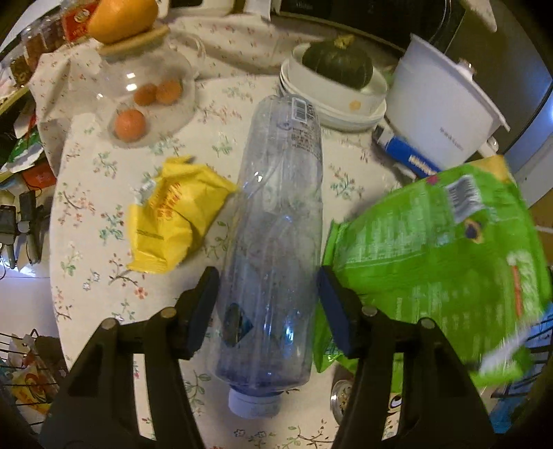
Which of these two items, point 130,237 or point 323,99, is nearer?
point 130,237

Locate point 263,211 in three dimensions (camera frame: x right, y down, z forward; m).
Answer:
(-0.002, -0.003, 0.112)

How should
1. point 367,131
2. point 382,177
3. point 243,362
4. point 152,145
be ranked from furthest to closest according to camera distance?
point 367,131 → point 382,177 → point 152,145 → point 243,362

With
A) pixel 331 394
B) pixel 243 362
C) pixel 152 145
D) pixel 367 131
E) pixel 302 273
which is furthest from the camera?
pixel 367 131

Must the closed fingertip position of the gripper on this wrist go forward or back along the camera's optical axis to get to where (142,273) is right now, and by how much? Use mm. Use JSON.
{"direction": "forward", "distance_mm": 24}

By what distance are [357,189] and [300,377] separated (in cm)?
20.9

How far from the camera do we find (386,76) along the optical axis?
0.888ft

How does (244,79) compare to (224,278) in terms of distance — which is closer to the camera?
(224,278)

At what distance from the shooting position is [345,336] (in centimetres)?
6.8

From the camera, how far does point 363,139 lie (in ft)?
0.91

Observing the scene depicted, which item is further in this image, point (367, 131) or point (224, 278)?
point (367, 131)

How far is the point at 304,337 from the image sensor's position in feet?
0.29

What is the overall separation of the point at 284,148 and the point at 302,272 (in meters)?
0.08

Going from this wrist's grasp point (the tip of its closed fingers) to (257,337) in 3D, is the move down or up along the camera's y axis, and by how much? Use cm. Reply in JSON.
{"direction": "down", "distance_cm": 1.9}

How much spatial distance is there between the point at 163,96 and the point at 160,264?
0.657 feet

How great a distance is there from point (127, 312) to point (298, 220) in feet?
0.52

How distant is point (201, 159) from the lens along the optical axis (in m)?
0.22

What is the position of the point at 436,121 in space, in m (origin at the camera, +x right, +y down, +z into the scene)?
(0.257, -0.147, 0.223)

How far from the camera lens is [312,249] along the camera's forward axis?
11.2 centimetres

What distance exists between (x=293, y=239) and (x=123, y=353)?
0.314ft

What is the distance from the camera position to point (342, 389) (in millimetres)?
132

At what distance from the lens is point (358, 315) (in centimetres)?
7.3

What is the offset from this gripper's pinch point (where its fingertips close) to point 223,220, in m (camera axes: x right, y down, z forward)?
(-0.040, -0.033, 0.059)

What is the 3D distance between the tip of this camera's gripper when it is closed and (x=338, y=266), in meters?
0.06

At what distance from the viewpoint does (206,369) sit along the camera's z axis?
131 mm

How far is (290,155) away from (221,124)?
155mm

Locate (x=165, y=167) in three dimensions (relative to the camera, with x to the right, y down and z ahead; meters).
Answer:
(-0.083, -0.041, 0.156)
